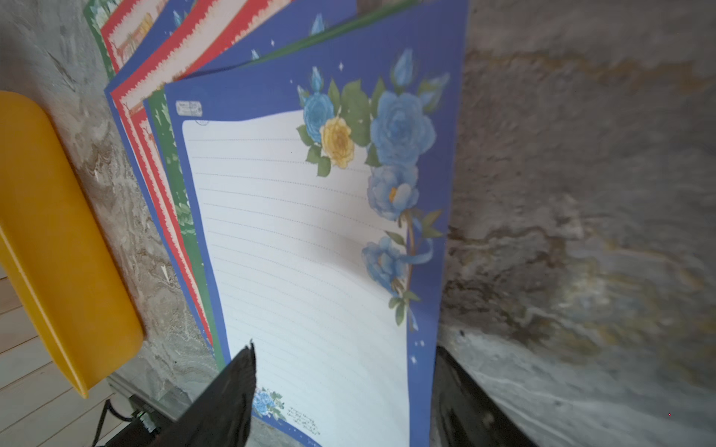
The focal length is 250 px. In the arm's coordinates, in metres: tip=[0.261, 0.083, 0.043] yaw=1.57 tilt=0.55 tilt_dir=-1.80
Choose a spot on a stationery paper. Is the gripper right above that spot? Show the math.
Stationery paper: pixel (294, 232)
Where the gripper would land: (381, 309)
Gap right in the picture ≈ -0.050 m
Gap up in the picture ≈ 0.028 m
Picture right, in the arm's axes = (cos(yaw), sin(yaw)) = (cos(1.57), sin(1.57)) = (0.001, 1.000)
Picture up, in the arm's axes = (-sin(yaw), cos(yaw)) = (-1.000, 0.001)
Move = gap right × picture right + gap up × picture up = -0.050 × (0.001, 1.000) + 0.028 × (-1.000, 0.001) = (-0.028, -0.050) m
Target = tip + move = (0.261, 0.083) + (-0.028, -0.050) = (0.233, 0.033) m
Length of the move = √((-0.028)² + (-0.050)²) = 0.057 m
Lined up (within 0.02 m)? 0.057 ≥ 0.02, so no
